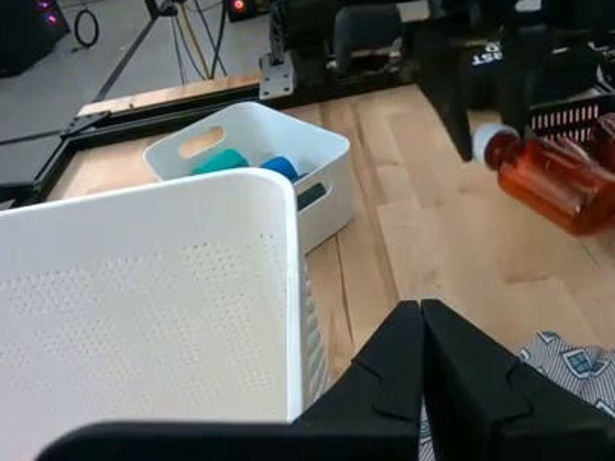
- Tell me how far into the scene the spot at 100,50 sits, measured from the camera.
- Roughly 458cm.
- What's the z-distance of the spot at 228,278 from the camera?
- Its depth is about 20cm.
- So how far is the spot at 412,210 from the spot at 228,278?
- Roughly 33cm in a straight line.
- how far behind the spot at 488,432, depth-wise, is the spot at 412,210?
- About 43cm.
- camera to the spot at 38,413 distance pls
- Maybe 24cm.
